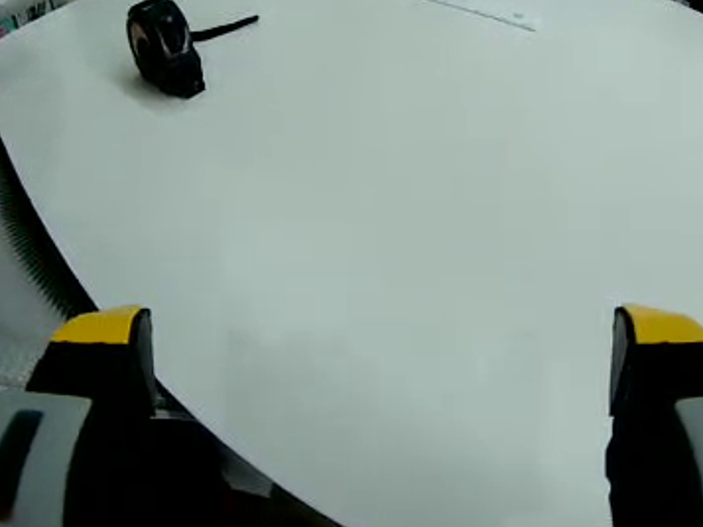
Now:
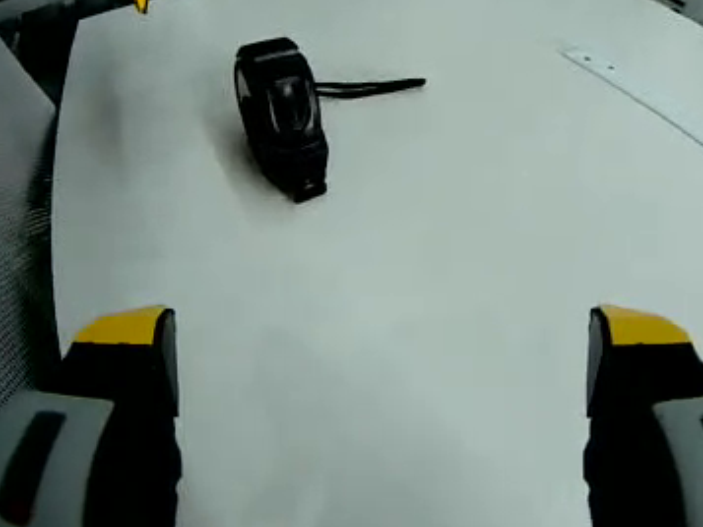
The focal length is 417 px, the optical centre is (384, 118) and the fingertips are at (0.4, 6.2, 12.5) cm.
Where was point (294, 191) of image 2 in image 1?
[184, 93]
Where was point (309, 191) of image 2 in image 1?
[195, 88]
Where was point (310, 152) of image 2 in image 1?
[190, 62]
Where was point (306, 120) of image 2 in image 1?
[184, 45]
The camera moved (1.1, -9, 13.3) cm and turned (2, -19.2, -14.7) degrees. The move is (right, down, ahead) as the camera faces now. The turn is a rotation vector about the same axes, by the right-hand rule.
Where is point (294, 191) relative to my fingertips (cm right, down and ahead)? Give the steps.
Match in image 1: (184, 93)
Lens distortion: too large to triangulate
Estimated depth ≈ 26.7 cm
Right of the camera ≈ -5.9 cm
Down from the camera ≈ 4.8 cm
From the fingertips = (right, down, depth) - fingertips = (-5.9, 4.8, 26.7) - (0.4, 6.2, 12.5) = (-6.3, -1.4, 14.2) cm
Between the fingers? no
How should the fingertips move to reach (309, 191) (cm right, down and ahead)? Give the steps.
Match in image 1: (195, 88)
Lens distortion: too large to triangulate
Estimated depth ≈ 26.9 cm
Right of the camera = (x - centre x) × depth / focal length = (309 - 384) × 26.9 / 417 = -4.8 cm
Down from the camera = (y - centre y) × depth / focal length = (191 - 118) × 26.9 / 417 = 4.7 cm
From the fingertips = (right, down, depth) - fingertips = (-4.8, 4.7, 26.9) - (0.4, 6.2, 12.5) = (-5.2, -1.5, 14.4) cm
Between the fingers? no
